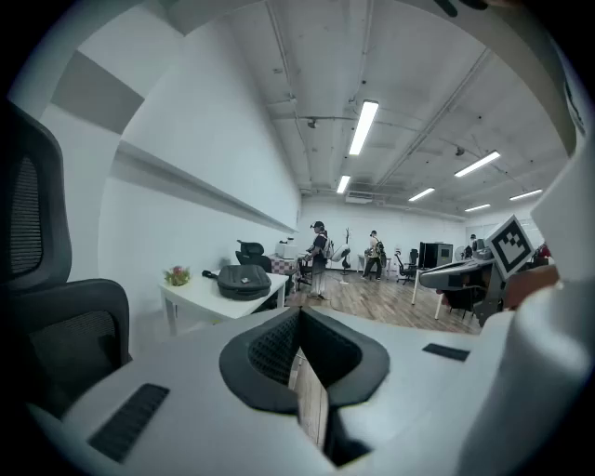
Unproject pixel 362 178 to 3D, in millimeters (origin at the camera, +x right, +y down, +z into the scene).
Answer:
(2137, -2000, 4242)

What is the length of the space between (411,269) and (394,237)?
1.606 meters

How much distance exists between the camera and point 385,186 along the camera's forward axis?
4.648 metres

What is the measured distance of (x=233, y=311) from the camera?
528 millimetres

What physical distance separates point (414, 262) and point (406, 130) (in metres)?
4.761

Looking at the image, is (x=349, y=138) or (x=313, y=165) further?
(x=313, y=165)

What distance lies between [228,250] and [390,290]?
3684 millimetres

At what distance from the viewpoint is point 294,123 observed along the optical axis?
2114mm

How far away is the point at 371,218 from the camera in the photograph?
511.7 cm

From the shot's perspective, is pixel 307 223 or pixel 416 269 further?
pixel 307 223

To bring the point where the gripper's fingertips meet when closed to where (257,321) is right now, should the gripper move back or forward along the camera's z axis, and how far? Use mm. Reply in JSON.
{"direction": "back", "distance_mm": 29}

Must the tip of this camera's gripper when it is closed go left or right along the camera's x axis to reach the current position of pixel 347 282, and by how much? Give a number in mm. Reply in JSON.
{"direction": "right", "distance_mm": 1369}

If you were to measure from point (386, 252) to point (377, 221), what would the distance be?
1.246 metres

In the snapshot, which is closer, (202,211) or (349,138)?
(202,211)

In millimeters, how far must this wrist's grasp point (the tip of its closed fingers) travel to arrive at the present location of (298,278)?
2973

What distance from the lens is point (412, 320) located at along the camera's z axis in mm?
1606

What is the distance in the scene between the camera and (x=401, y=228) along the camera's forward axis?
4.891 metres

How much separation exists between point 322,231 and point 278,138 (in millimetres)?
2035

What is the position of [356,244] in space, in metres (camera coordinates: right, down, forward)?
(2.231, 0.278, 5.120)

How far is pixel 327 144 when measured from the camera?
2.805 m

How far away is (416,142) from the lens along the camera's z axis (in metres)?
2.090

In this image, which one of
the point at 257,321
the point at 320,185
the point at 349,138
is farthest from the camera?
the point at 320,185

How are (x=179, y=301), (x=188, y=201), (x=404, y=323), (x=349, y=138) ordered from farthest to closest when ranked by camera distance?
1. (x=349, y=138)
2. (x=404, y=323)
3. (x=188, y=201)
4. (x=179, y=301)

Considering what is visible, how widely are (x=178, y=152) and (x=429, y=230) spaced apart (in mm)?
7433

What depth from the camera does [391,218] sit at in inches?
196.51

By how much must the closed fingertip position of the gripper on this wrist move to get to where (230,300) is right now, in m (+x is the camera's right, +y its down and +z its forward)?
(-0.346, 0.260, 0.513)

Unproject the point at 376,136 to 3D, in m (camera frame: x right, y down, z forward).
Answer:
(1.668, -2.154, 2.352)
